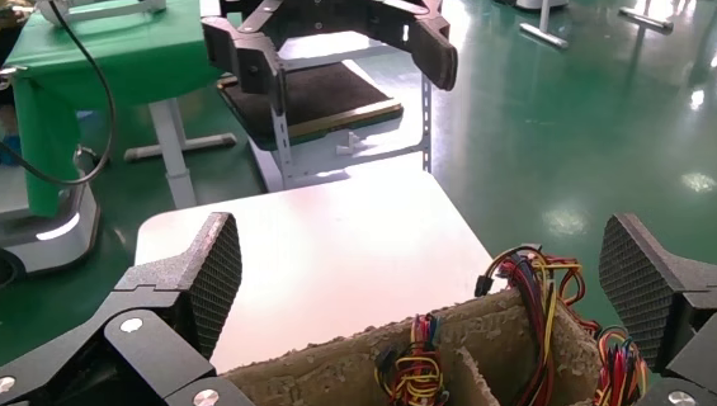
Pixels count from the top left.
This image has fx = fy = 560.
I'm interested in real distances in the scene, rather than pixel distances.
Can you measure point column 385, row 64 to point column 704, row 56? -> It comes to 78.3 inches.
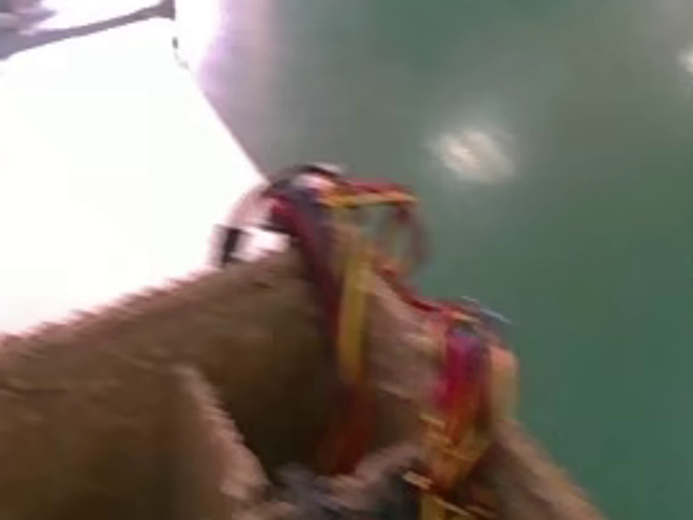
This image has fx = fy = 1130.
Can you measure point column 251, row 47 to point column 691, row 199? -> It comes to 38.0 inches.
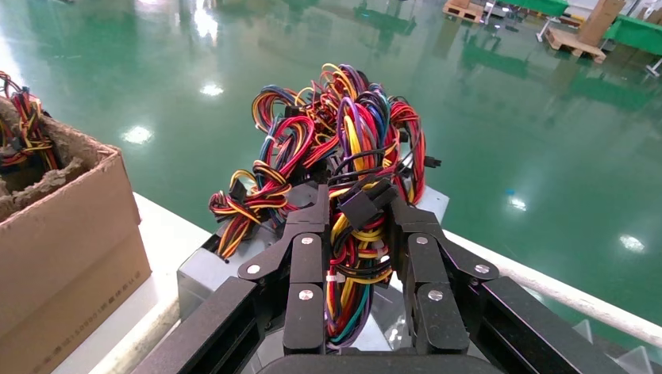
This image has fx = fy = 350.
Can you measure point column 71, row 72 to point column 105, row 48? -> It comes to 16.6 inches.
